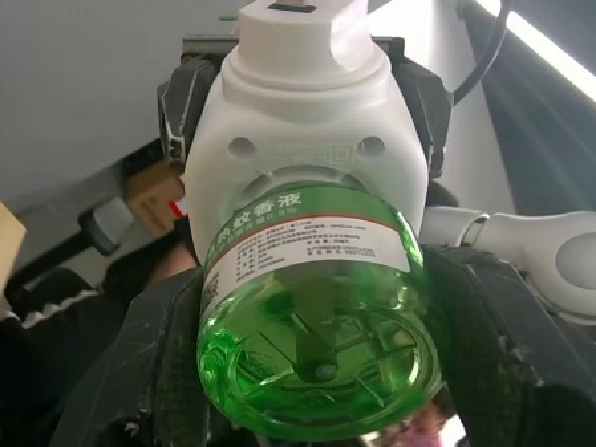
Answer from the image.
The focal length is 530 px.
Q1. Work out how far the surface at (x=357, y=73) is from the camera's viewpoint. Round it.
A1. Its depth is about 10 centimeters.

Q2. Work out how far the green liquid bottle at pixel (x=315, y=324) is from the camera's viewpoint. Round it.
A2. Its depth is about 8 centimeters.

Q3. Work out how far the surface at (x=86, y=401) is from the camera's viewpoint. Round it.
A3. Its depth is about 6 centimeters.

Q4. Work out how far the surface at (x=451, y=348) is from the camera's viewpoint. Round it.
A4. Its depth is about 9 centimeters.

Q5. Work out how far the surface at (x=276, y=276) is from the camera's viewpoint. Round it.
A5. Its depth is about 8 centimeters.

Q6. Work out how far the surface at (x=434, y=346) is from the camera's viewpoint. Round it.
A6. Its depth is about 8 centimeters.

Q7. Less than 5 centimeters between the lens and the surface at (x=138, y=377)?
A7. no

